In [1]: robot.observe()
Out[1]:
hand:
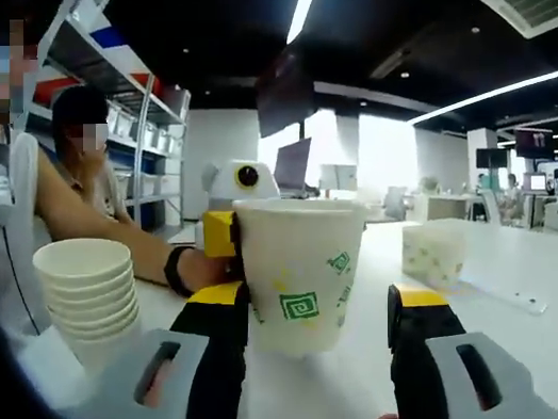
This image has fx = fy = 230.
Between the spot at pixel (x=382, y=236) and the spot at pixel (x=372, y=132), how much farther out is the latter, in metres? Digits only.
4.24
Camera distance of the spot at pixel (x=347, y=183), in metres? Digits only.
4.66
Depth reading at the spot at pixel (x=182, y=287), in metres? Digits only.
0.27
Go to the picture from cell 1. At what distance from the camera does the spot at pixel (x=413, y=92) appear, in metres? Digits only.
3.56
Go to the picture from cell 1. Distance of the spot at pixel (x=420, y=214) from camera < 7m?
yes
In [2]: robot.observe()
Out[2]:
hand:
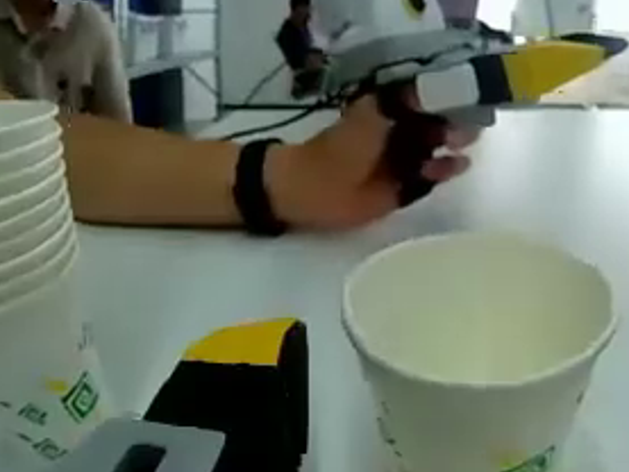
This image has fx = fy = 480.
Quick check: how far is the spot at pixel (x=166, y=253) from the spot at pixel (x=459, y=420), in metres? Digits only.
0.28
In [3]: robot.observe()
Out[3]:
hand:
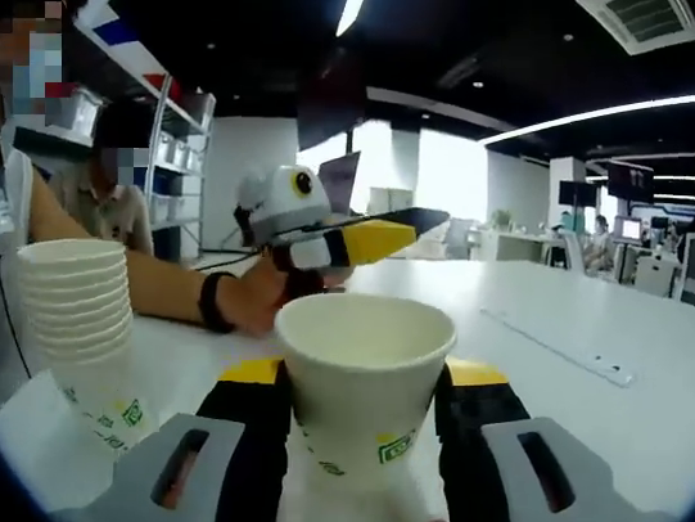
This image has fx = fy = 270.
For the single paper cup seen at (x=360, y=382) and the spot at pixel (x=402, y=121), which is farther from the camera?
spot at pixel (x=402, y=121)
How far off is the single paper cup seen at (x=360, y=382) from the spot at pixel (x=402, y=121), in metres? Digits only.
5.53
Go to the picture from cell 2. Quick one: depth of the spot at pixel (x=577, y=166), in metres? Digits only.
0.46
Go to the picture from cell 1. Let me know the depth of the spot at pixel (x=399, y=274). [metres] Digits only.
0.36
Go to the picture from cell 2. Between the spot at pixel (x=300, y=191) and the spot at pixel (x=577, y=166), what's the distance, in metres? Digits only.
0.32
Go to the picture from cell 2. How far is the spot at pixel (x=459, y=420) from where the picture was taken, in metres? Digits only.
0.10
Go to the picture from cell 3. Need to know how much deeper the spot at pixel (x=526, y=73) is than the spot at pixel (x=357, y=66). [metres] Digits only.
1.69
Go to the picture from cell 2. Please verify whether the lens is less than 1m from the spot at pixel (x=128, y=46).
no
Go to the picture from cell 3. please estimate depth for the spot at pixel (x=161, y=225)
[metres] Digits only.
2.07
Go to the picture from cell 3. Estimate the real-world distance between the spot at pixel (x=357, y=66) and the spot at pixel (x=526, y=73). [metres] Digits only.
3.40
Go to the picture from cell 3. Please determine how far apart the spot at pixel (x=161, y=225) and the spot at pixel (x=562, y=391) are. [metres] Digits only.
2.72
